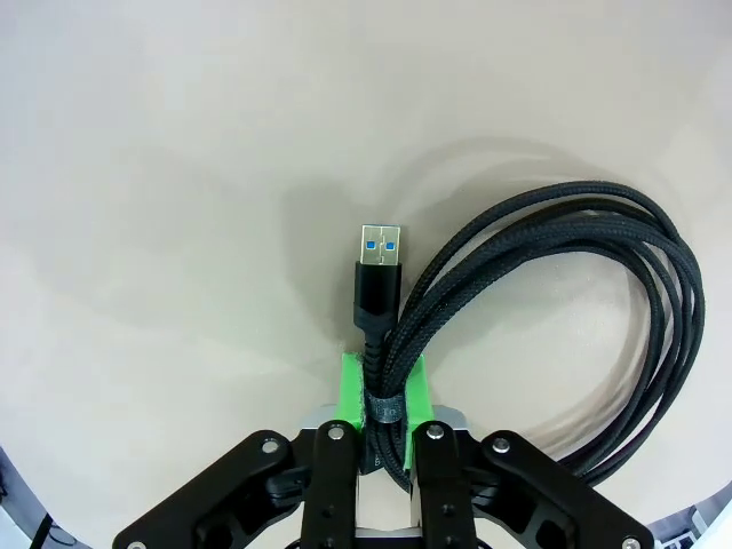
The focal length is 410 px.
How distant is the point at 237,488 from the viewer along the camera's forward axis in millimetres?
85

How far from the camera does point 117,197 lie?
127mm

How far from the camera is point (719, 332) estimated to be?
0.163 metres

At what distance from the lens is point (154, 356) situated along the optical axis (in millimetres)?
154

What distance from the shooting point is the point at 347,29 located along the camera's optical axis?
0.357 feet

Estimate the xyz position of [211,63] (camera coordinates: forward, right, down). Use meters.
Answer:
(0.111, -0.049, -0.069)

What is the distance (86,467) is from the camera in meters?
0.187

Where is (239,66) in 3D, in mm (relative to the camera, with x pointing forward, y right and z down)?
(112, -40, -68)

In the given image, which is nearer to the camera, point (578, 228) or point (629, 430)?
point (578, 228)

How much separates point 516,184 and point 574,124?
3.1cm

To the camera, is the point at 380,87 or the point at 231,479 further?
the point at 380,87

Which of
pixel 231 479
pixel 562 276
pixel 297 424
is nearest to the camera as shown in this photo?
pixel 231 479

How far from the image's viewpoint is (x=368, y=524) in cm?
20.6

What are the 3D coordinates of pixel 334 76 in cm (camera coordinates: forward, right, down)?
(11.5, -1.0, -6.3)

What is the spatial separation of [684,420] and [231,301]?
0.258 m

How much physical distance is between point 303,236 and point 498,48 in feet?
0.292

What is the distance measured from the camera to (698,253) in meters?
0.144

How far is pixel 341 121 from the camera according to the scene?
121 millimetres

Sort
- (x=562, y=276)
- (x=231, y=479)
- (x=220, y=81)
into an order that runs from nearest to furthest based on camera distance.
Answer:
(x=231, y=479)
(x=220, y=81)
(x=562, y=276)

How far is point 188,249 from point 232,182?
0.098ft

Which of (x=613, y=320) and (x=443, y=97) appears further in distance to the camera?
(x=613, y=320)

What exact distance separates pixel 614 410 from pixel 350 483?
16.0 cm

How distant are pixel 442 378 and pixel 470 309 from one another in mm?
32
